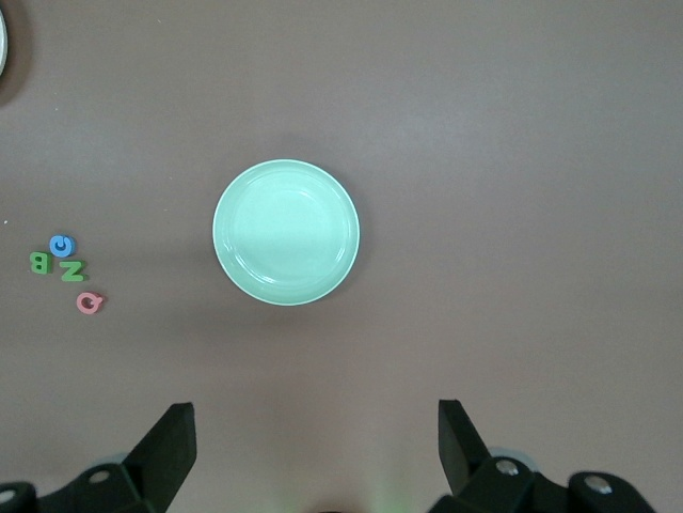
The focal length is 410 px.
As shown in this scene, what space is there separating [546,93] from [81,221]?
0.67 meters

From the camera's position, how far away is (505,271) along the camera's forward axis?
0.59 m

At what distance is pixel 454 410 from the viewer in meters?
0.14

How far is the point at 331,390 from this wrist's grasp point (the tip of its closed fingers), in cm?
48.0

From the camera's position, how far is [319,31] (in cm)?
53.5

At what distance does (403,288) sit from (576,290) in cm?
24.9

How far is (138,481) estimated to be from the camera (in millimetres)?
112

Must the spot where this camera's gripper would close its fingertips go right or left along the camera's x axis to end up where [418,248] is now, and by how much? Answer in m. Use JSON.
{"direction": "right", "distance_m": 0.116}

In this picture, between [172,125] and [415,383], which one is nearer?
[172,125]

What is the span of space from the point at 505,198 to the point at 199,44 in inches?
18.11

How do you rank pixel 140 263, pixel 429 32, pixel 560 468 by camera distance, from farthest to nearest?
pixel 560 468
pixel 140 263
pixel 429 32

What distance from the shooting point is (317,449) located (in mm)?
641

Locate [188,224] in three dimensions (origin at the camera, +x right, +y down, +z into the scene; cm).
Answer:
(-22.0, -4.7, 58.2)

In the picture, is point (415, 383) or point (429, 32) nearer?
point (429, 32)

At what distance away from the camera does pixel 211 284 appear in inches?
23.49

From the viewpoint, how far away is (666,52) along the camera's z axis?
534 mm

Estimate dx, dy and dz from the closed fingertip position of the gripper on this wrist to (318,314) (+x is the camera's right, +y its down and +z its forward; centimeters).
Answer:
(-2.6, 2.2, 43.9)

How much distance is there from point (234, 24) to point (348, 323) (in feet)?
1.42

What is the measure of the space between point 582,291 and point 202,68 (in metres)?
0.61

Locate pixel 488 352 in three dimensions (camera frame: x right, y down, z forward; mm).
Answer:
(213, 139, 609)

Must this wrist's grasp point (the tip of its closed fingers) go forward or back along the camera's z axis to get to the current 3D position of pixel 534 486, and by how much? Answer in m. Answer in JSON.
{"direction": "back", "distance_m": 0.066}

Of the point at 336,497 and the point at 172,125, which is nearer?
the point at 172,125

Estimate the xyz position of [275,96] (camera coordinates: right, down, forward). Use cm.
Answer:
(-9.1, -21.6, 55.0)

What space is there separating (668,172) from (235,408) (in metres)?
0.71

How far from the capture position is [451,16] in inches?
20.85

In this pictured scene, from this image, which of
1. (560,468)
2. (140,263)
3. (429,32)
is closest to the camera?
(429,32)

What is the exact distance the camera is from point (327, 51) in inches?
21.23
